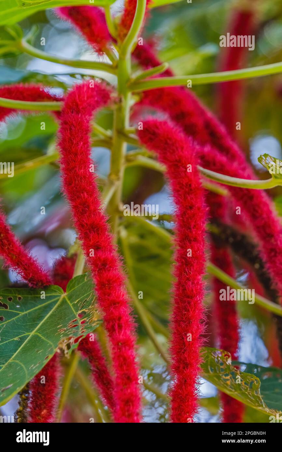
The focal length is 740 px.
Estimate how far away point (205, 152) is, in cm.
59.0
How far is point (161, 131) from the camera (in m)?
0.553
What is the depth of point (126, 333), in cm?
46.6
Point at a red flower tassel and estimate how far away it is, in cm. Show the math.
Position in the image: (99, 242)
Endpoints: (72, 90), (132, 421)
Size in pixels = √((132 - 72)² + (421 - 90)²) = 336 px
True size ≈ 22.1 cm
Depth = focal length × true size / size in pixels = 740 × 22.1 / 336 = 48.7 cm
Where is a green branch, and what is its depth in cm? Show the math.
Position in the image: (66, 61)
Endpoints: (19, 47), (116, 72)
Size in pixels = √((116 - 19)² + (72 - 47)²) = 100 px
True size ≈ 8.5 cm
Depth = focal length × true size / size in pixels = 740 × 8.5 / 100 = 62.9 cm
